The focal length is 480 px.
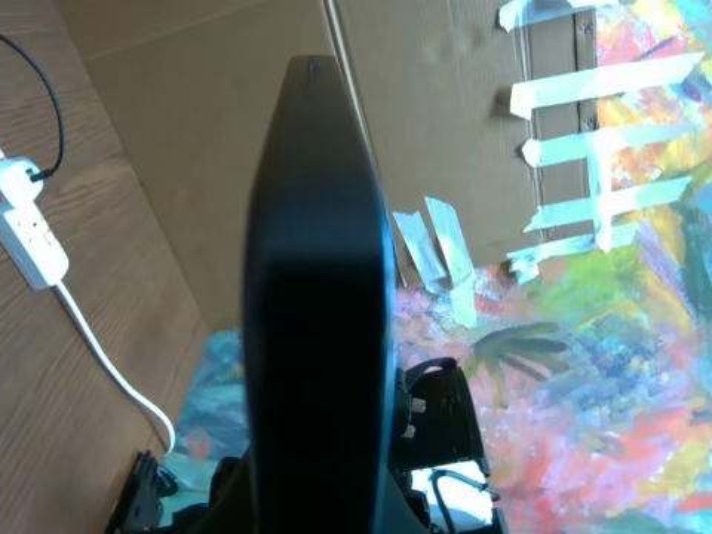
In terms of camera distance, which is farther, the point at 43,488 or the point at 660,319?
the point at 660,319

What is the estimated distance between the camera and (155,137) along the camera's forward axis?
2.895 feet

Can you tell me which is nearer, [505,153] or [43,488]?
[43,488]

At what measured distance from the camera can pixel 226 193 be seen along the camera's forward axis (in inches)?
36.96

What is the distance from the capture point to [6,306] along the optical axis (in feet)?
1.67

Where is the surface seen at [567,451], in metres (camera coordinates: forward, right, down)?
(1.317, 0.560, 0.492)

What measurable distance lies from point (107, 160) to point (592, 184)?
0.92 meters

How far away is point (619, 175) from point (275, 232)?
1.08 meters

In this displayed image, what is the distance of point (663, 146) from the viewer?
3.165ft

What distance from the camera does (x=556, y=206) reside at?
99.9 cm

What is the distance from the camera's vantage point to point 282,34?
82.3 centimetres

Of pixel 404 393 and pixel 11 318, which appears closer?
pixel 404 393

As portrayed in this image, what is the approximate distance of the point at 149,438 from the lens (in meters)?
0.72

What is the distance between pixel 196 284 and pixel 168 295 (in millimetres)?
120

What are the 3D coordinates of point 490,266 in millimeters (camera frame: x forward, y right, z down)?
(1049, 284, -2)

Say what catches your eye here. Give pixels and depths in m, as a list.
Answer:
- dark slab (318, 282): 0.047 m
- socket strip (27, 238): 0.531 m

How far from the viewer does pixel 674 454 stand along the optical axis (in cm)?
134.3

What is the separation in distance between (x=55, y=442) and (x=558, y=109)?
0.95m
